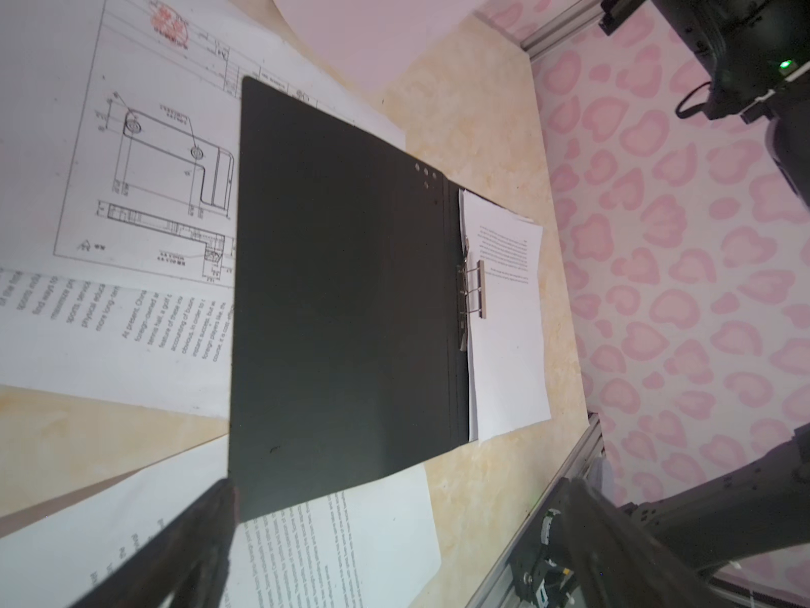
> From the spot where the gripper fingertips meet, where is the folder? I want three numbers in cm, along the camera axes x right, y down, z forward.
(-3.8, -6.3, 22.2)
